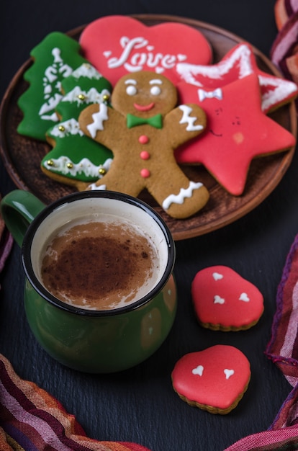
What's the camera's distance to the green christmas tree cookie seen at column 68, row 132?
Around 0.661 meters
What margin of depth does the green bow tie on cookie seen at column 144, row 120 have over the white rim of mug seen at column 80, row 310?
Around 0.134 meters
How much distance lies between the green christmas tree cookie seen at column 68, row 132 and the gingerbread man cookie seen at column 147, row 142, point to point?
Around 0.056 meters
